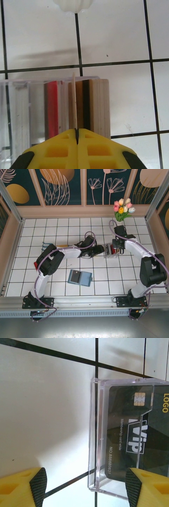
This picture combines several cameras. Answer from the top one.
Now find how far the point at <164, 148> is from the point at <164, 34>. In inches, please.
6.4 in.
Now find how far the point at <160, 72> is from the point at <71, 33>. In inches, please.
5.4 in.
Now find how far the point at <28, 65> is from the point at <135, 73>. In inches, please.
5.8 in.
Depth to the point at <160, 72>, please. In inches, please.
8.0 in.
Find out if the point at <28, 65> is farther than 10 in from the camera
No.
